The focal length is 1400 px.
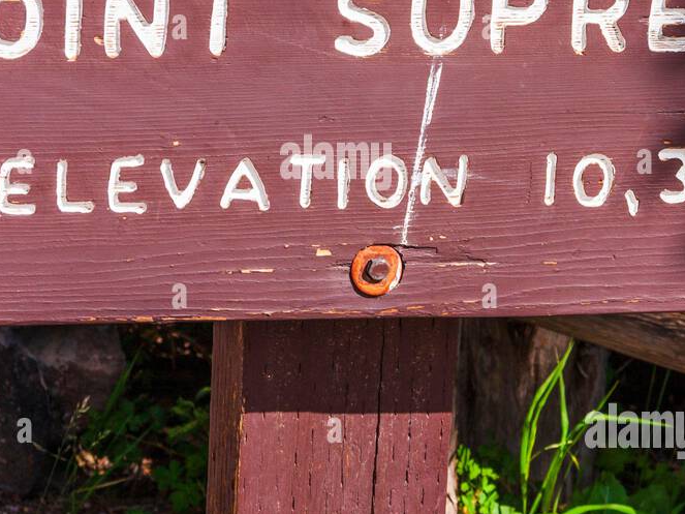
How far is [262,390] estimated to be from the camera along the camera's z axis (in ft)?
5.91

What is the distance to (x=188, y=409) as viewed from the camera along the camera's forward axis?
4.07m

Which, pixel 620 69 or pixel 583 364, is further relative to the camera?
pixel 583 364

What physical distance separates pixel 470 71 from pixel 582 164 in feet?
0.60

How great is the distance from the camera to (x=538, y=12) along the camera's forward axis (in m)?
1.63

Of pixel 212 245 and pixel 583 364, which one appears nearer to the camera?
pixel 212 245

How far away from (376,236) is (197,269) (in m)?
0.21

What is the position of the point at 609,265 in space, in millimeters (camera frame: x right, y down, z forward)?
(326, 10, 1716)

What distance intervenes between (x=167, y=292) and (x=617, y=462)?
2.70 meters

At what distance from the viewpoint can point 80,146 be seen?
157 cm

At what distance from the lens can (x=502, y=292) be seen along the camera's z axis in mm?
1696

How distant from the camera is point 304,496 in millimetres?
1845

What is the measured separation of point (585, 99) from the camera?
1662mm

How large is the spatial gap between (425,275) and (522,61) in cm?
28

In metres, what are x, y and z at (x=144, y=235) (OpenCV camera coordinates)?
(-0.23, -0.03, 1.61)

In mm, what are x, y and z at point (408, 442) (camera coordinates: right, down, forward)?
(88, 245, 1864)

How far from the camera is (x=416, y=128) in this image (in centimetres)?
163

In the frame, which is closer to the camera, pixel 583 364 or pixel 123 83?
pixel 123 83

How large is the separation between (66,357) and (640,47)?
2691mm

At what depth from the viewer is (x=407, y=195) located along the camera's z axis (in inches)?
64.9

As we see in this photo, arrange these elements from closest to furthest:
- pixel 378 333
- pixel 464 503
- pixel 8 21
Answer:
1. pixel 8 21
2. pixel 378 333
3. pixel 464 503

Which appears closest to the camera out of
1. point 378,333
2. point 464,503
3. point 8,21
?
point 8,21

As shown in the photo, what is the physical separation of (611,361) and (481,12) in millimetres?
2959
